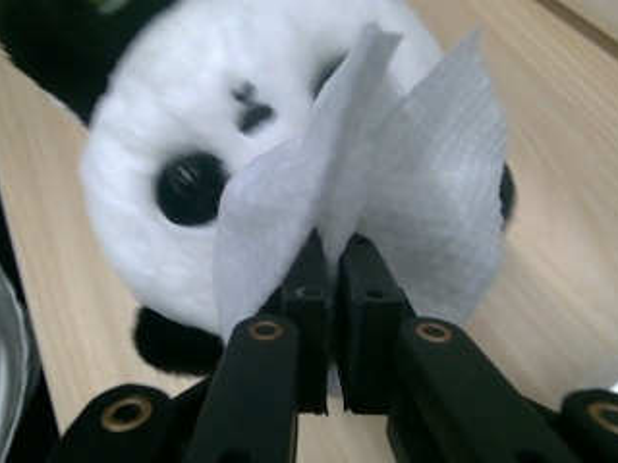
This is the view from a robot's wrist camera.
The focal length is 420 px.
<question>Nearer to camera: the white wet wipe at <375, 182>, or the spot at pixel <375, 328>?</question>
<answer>spot at pixel <375, 328></answer>
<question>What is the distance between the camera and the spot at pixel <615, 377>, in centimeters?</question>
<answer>17.3</answer>
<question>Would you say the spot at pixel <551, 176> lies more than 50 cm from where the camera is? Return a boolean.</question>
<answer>false</answer>
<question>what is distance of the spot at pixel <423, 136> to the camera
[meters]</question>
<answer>0.096</answer>
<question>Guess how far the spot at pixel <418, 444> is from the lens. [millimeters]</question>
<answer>64</answer>
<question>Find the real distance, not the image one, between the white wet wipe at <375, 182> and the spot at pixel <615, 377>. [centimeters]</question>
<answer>14.7</answer>
